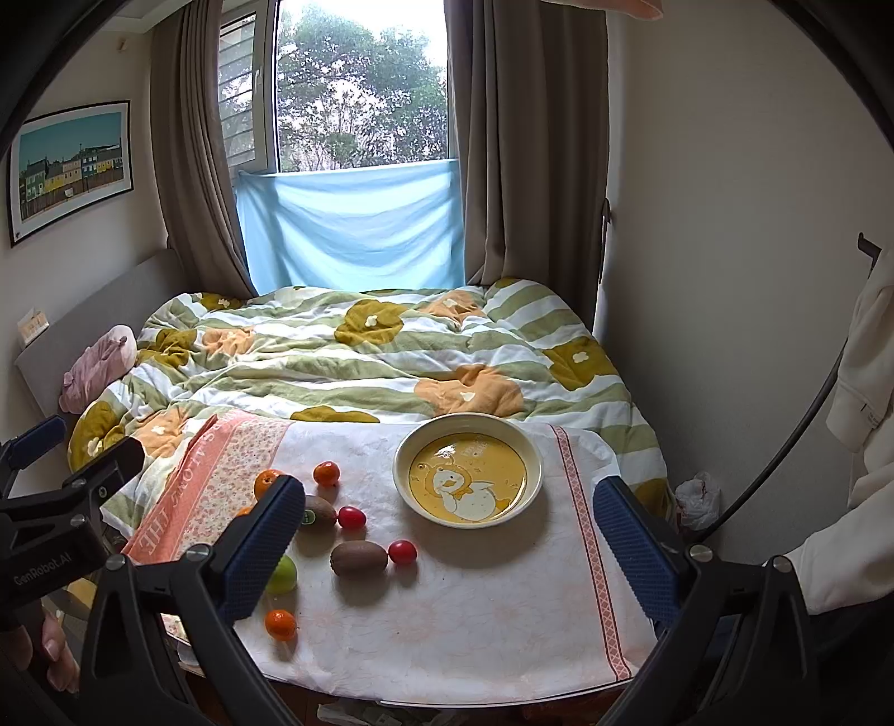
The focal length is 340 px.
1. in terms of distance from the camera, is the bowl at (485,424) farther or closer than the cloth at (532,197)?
Closer
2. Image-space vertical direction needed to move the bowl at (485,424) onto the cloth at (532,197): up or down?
Up
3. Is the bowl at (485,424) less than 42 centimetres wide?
Yes
